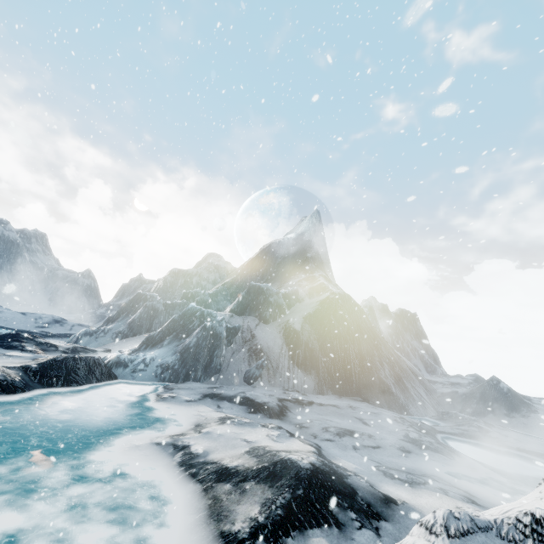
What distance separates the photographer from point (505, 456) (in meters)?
14.5

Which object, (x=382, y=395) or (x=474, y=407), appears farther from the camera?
(x=474, y=407)

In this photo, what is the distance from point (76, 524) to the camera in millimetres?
4922

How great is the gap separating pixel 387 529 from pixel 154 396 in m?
12.2

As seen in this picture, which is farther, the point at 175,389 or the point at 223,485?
the point at 175,389

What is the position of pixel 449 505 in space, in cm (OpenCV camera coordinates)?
(458, 603, 703)

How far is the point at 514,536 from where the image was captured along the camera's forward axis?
4.24 m

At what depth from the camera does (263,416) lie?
1301cm

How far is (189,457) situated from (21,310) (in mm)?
78053

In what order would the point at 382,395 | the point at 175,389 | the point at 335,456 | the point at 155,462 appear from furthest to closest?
the point at 382,395 > the point at 175,389 > the point at 335,456 > the point at 155,462

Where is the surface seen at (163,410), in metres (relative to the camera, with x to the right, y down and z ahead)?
(-4.80, 6.16, 12.05)

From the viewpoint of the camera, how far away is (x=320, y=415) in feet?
50.4

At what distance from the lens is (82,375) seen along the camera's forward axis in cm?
1447

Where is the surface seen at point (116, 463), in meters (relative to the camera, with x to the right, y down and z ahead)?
(-4.01, 4.92, 6.99)

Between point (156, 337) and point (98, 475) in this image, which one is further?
point (156, 337)

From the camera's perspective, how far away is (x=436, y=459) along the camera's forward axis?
1129 cm

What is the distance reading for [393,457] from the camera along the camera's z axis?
10.6 metres

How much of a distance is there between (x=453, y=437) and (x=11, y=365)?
2413cm

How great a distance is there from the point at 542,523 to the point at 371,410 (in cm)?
1488

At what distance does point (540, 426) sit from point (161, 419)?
29641mm

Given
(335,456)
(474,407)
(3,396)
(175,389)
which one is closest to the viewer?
(335,456)

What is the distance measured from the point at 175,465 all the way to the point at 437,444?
40.4ft

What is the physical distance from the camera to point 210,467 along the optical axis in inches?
275
